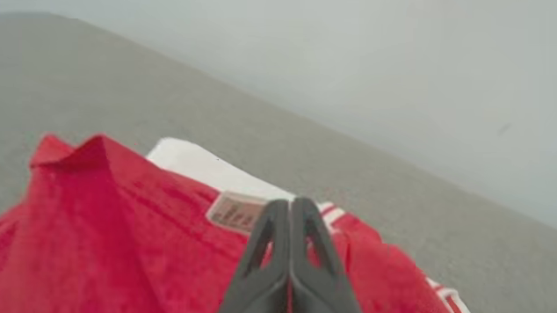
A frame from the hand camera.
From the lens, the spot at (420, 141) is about 525 mm away.
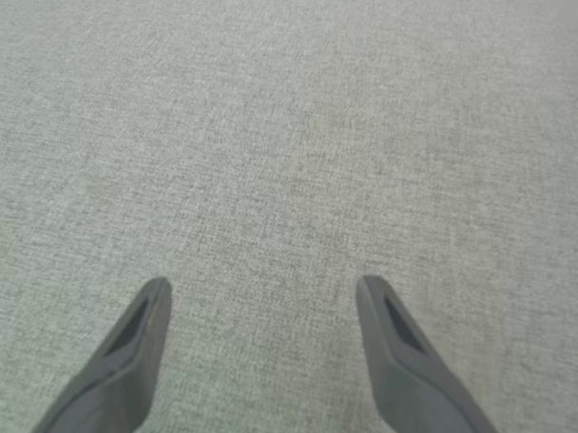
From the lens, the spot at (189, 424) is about 115 mm away.
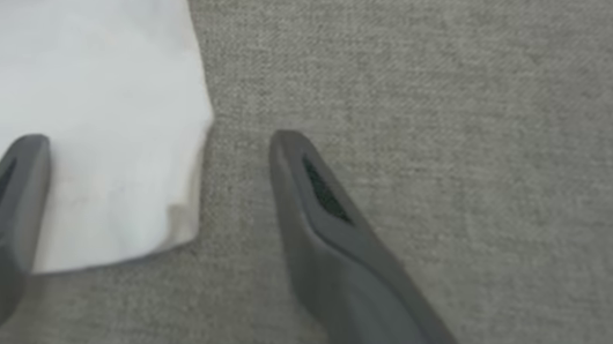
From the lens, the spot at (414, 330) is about 75 mm away.
